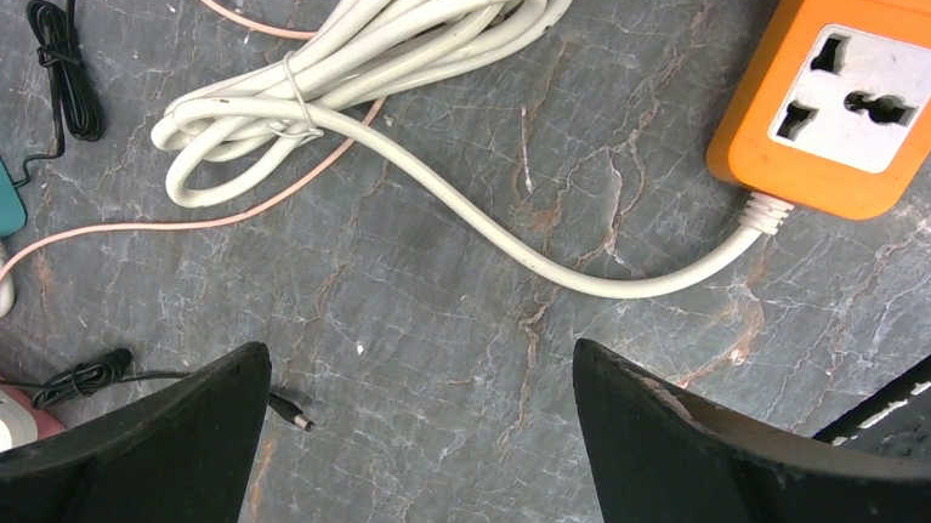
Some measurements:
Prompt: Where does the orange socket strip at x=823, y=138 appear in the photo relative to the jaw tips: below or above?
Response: above

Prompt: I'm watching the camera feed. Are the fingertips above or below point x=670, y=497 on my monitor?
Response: above

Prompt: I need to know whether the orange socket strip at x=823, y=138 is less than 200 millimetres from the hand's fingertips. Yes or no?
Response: yes

